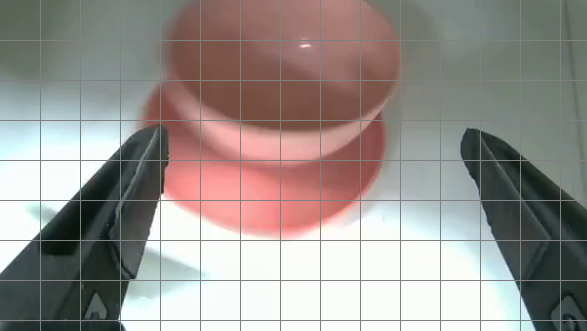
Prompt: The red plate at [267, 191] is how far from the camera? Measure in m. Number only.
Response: 0.272

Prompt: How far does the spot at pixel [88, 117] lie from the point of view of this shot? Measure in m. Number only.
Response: 0.311

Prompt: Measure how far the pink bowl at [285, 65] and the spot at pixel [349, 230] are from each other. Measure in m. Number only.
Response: 0.136

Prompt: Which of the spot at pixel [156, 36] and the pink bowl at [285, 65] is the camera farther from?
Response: spot at pixel [156, 36]

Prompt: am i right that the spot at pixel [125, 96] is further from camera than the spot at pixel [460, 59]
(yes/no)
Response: No

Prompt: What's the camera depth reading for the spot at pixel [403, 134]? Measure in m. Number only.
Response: 0.329

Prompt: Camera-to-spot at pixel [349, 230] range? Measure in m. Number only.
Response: 0.276

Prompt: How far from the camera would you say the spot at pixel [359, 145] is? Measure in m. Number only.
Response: 0.297

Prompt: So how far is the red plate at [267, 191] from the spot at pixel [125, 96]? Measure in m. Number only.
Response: 0.154

